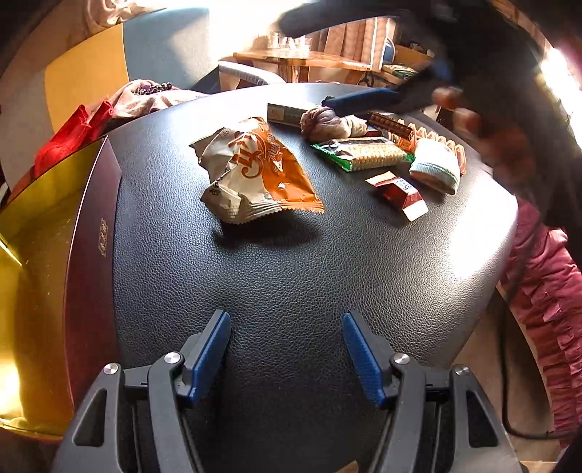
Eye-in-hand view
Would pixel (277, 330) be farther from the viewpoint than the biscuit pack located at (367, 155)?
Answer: Nope.
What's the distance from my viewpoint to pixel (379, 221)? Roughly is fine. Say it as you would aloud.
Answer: Eighteen centimetres.
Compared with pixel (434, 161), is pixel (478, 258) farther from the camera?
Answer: Nope.
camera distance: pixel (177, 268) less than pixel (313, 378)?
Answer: Nope.
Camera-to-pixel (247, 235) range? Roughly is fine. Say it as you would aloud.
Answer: Sixteen centimetres.
